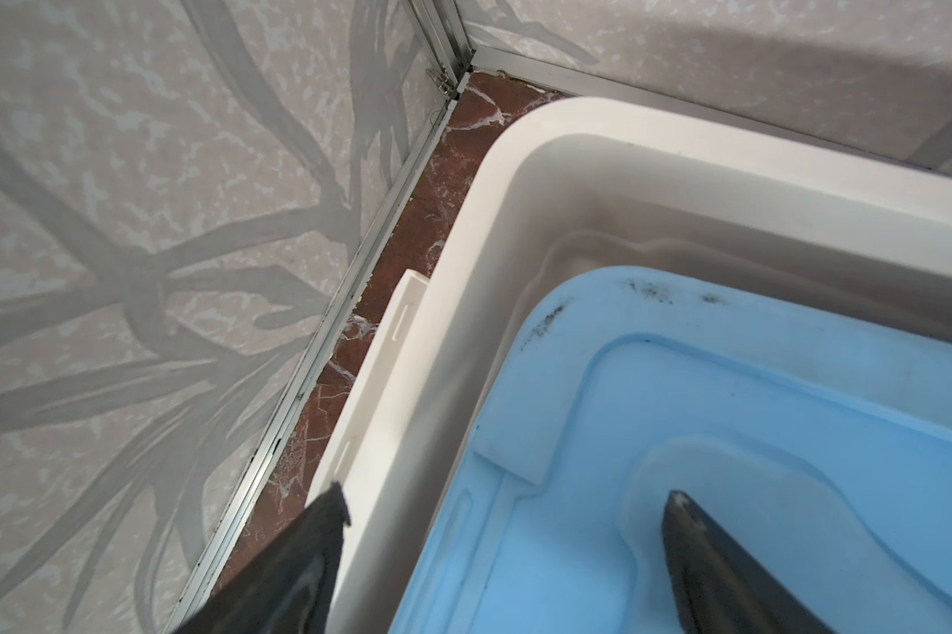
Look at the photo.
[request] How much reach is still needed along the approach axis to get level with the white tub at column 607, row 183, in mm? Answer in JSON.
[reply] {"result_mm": 87}
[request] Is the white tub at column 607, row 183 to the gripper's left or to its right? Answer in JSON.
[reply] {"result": "right"}
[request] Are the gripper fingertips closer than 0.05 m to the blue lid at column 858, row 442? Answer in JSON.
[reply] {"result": false}
